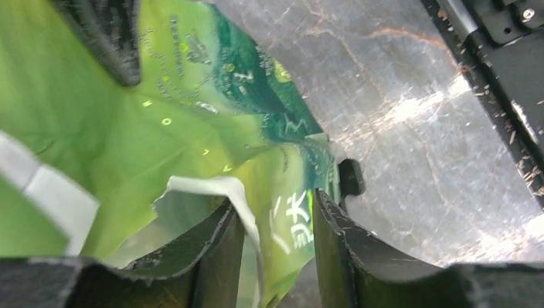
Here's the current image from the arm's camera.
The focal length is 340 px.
**Question:** Quick one: depth of the point at (x=495, y=171)? Reply in plain English.
**Answer:** The z-distance from the camera to the point at (x=495, y=171) is 31.0 centimeters.

**Question:** Tell me whether the point at (x=490, y=214) is closer to the camera than the point at (x=341, y=244).
**Answer:** no

**Question:** Where along the depth axis is the point at (x=203, y=53), counting from the camera? Reply in plain English.
**Answer:** Relative to the camera, the point at (x=203, y=53) sits at a depth of 20.6 centimeters.

**Question:** In this photo, does the point at (x=489, y=66) lie less than 10 centimeters from the point the shot was taken from?
**Answer:** no

**Question:** If I drew a straight line from the point at (x=177, y=133) to the point at (x=69, y=32), how long would it be? Reply in plain English.
**Answer:** The point at (x=177, y=133) and the point at (x=69, y=32) are 5.7 centimeters apart.

**Question:** The point at (x=69, y=32) or the point at (x=177, y=133), which one's closer? Reply in plain English.
**Answer:** The point at (x=177, y=133) and the point at (x=69, y=32) differ in depth, and the closer of them is the point at (x=69, y=32).

